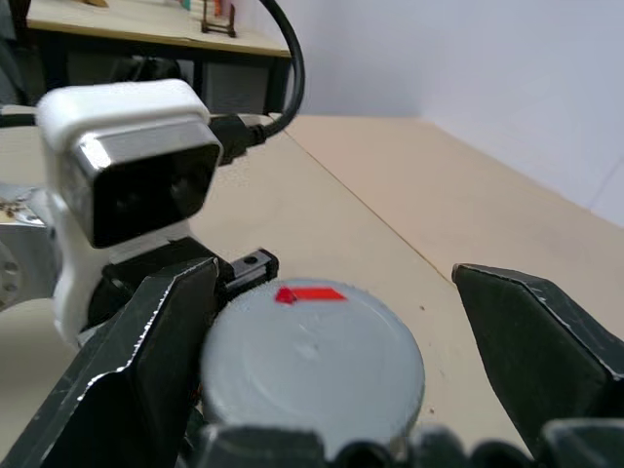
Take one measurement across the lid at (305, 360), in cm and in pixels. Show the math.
Physical size ≈ 4.4 cm
Opposite edges: (209, 333), (423, 395)
Size in pixels = √((423 - 209)² + (395 - 333)²) = 223 px
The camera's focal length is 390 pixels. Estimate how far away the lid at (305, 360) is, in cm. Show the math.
Depth = focal length · physical size / size in pixels = 390 · 4.4 / 223 = 7.7 cm
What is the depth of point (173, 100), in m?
0.12
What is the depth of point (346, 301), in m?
0.09
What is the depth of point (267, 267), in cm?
16.5
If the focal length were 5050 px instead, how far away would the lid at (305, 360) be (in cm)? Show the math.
Depth = focal length · physical size / size in pixels = 5050 · 4.4 / 223 = 99.6 cm
